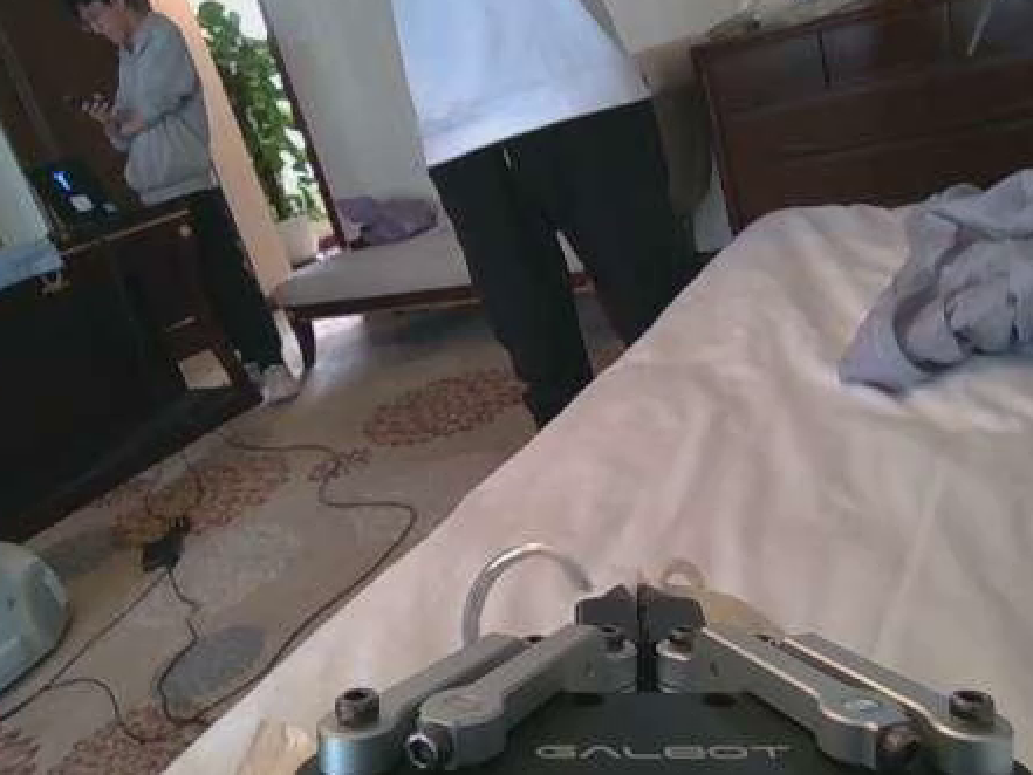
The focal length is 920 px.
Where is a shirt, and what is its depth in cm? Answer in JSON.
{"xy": [167, 167], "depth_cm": 341.0}
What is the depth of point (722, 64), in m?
2.817
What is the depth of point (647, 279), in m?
1.422
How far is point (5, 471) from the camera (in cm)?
283.8
